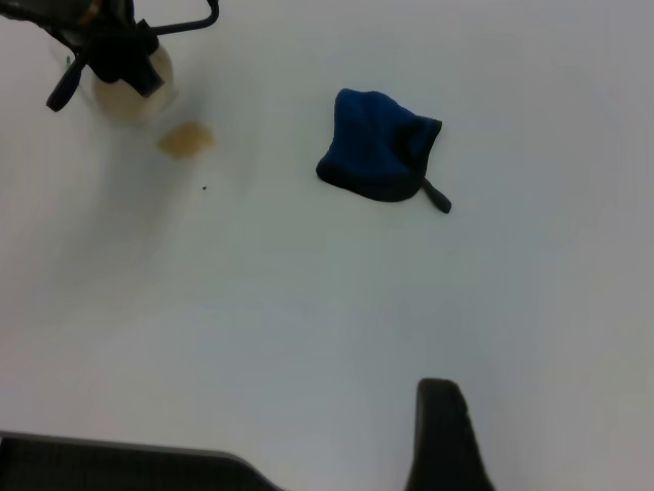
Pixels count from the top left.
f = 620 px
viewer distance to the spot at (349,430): 47 cm
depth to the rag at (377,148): 60 cm
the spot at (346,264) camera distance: 54 cm
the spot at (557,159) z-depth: 60 cm
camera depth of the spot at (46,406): 48 cm
